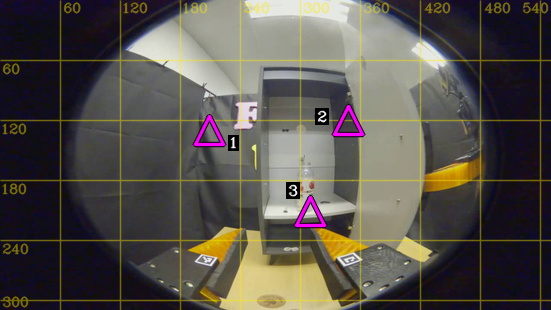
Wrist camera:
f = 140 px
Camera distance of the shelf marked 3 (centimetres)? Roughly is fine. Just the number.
47

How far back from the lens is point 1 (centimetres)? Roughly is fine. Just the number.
37

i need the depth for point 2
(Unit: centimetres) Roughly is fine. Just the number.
52

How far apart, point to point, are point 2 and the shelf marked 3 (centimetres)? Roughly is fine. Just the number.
45

